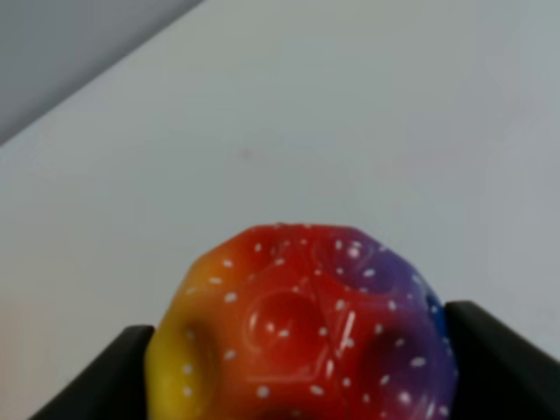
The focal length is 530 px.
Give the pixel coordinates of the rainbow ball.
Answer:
(306, 336)

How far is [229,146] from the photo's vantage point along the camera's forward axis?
298 millimetres

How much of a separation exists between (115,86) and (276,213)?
0.490 ft

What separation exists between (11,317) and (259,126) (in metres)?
0.165

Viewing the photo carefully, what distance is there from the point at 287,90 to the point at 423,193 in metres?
0.103

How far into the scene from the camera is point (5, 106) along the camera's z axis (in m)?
0.325

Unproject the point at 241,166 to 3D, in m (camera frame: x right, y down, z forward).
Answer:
(-0.024, -0.026, 0.290)

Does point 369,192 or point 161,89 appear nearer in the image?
point 369,192

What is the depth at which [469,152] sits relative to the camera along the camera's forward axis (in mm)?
259

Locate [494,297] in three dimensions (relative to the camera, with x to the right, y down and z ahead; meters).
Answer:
(0.088, 0.035, 0.224)

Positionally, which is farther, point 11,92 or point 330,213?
point 11,92

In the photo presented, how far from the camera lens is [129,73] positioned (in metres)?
0.343

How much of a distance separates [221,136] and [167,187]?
0.043 m

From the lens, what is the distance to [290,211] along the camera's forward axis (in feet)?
0.882

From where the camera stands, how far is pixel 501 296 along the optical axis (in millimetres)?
224

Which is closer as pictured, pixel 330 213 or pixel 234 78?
pixel 330 213

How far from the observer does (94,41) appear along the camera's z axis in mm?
331

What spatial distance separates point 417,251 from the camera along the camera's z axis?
242 millimetres
